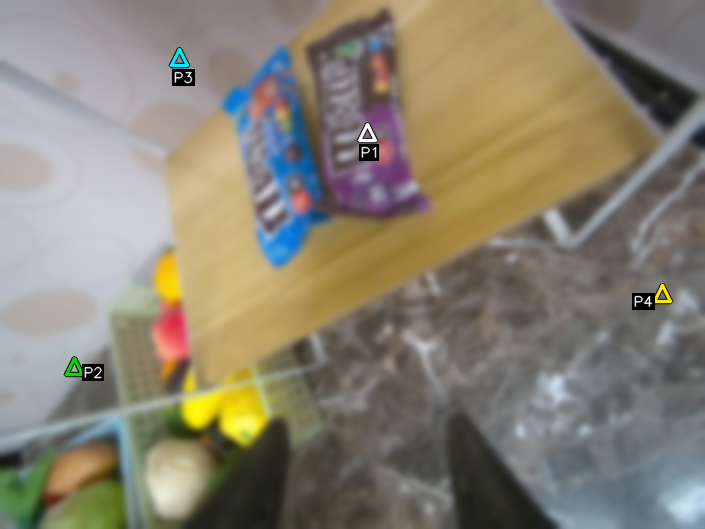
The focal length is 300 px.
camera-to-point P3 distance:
33.8 centimetres
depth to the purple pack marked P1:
16.2 centimetres
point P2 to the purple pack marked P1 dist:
73.8 centimetres
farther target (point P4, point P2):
Point P2
